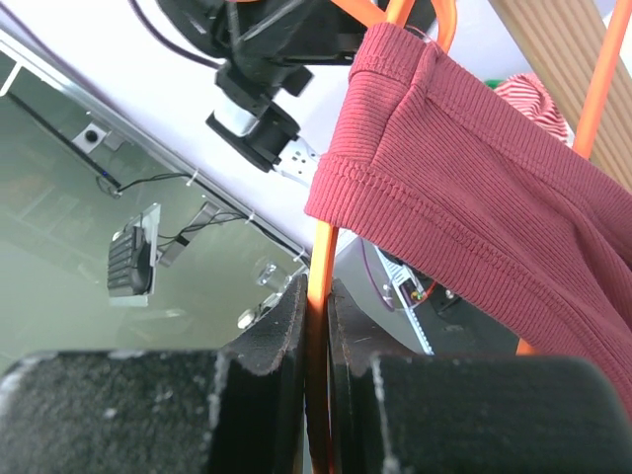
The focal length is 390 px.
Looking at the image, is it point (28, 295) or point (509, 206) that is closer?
point (509, 206)

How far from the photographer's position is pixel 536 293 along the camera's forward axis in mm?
125

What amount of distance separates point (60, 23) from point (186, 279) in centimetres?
62.0

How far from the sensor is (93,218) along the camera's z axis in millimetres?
996

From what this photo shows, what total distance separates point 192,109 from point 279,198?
27.8cm

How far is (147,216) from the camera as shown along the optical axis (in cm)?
80.4

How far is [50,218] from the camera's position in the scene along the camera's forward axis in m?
0.991

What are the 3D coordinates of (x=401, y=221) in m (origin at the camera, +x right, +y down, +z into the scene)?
(0.025, -0.006, 0.119)

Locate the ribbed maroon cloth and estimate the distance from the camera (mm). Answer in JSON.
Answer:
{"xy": [474, 218], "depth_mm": 125}

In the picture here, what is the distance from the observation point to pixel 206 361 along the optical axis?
1.36 inches

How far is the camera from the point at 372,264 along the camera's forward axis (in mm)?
837

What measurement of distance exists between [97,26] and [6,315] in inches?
36.73

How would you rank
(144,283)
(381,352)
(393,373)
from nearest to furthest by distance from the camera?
(393,373)
(381,352)
(144,283)

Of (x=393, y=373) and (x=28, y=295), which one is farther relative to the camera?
(x=28, y=295)

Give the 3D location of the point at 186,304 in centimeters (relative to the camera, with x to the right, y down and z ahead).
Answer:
(-37.9, 18.4, 108.8)

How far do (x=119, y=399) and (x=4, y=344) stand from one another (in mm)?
1561

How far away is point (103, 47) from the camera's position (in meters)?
0.725

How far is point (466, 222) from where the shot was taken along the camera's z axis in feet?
0.408
